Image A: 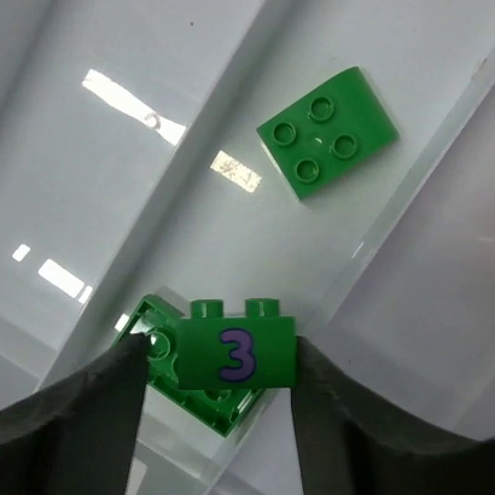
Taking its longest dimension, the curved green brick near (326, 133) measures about 0.045 m.
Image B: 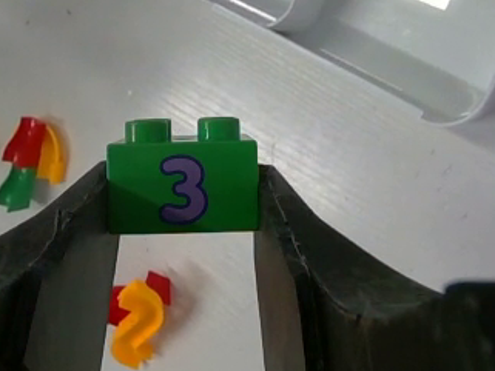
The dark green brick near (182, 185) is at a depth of 0.135 m.
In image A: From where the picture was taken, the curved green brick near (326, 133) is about 0.177 m away.
